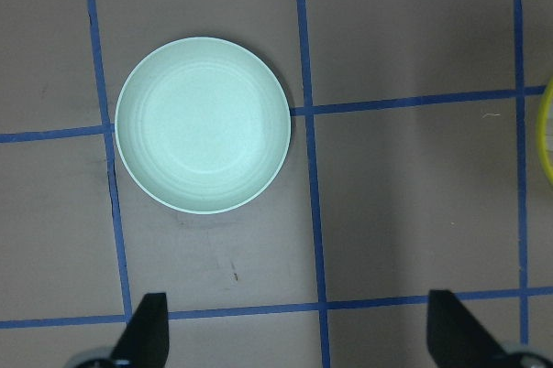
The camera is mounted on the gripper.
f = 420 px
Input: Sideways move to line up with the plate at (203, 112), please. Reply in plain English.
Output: Measured left/right from the fingertips, the plate at (203, 112) sits 82 millimeters to the left.
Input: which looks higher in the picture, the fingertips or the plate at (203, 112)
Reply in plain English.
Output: In the picture, the plate at (203, 112) appears higher than the fingertips.
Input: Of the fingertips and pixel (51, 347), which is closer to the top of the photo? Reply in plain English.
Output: The fingertips are nearer the top of the photo than pixel (51, 347).
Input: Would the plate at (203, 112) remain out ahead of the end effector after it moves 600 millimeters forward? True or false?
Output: false
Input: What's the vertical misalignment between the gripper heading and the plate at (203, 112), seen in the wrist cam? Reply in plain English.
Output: In the tool frame, the up-or-down offset from the tool line to the plate at (203, 112) is 66 millimeters up.
